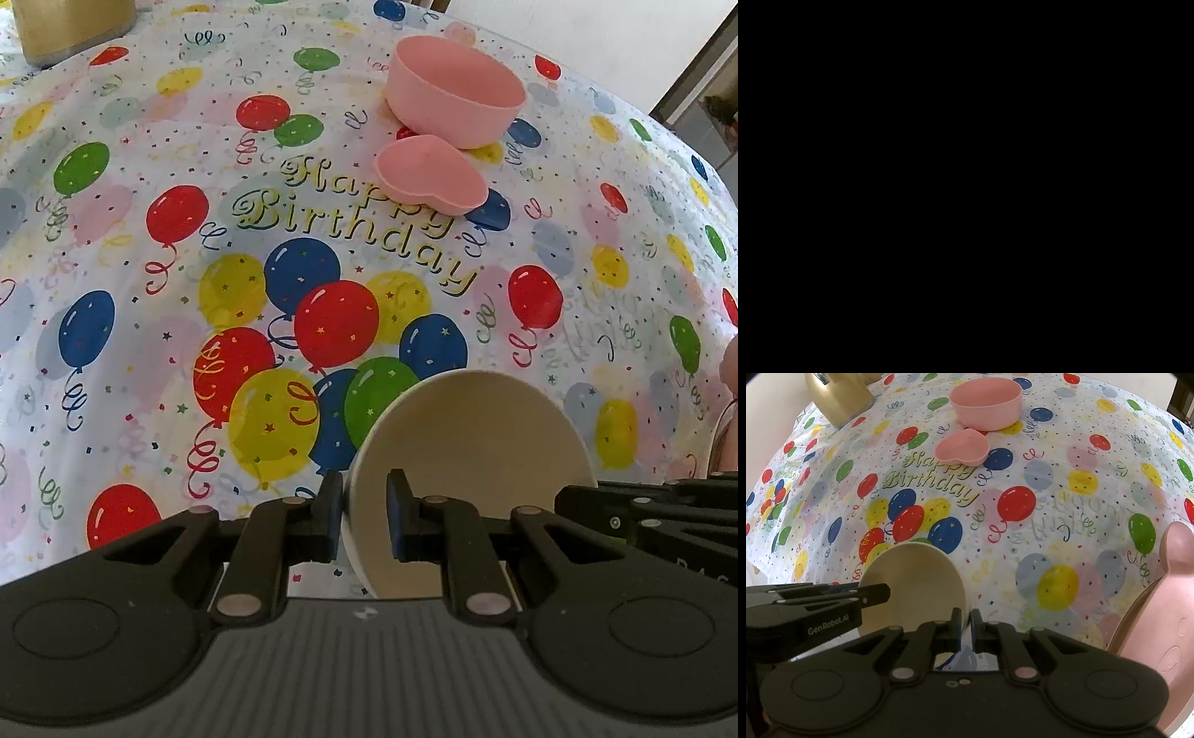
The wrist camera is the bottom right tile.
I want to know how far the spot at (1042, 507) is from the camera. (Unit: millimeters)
223 millimeters

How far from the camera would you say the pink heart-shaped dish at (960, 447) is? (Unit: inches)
10.0 inches

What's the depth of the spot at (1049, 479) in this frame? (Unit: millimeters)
230 millimeters

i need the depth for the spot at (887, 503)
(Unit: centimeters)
27.6 centimeters

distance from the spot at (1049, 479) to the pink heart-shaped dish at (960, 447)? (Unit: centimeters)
12.6 centimeters

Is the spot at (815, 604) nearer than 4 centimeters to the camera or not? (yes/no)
no

